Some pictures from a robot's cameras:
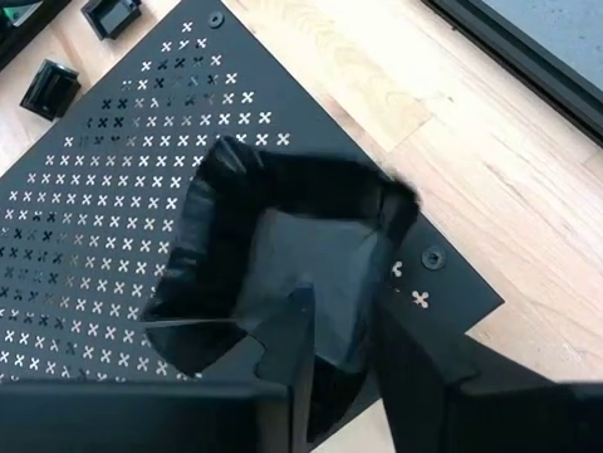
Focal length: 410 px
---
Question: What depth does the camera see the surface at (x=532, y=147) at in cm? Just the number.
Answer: 31.0

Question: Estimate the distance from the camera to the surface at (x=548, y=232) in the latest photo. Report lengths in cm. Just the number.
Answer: 29.4

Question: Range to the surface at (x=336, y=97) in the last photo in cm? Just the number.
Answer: 36.4

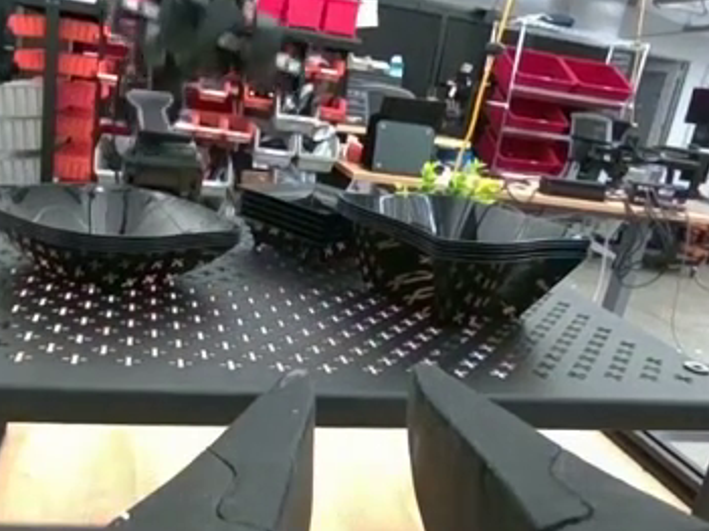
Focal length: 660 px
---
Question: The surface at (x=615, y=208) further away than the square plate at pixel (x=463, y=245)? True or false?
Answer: True.

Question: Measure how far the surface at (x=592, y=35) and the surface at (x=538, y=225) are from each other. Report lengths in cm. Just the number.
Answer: 478.2

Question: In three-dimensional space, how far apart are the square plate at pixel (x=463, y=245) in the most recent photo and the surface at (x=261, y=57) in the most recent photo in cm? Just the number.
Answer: 35.8

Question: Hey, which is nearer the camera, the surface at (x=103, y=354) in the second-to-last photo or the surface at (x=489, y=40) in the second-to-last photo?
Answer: surface at (x=103, y=354) in the second-to-last photo

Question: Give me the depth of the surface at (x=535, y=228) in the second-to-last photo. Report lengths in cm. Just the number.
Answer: 29.7

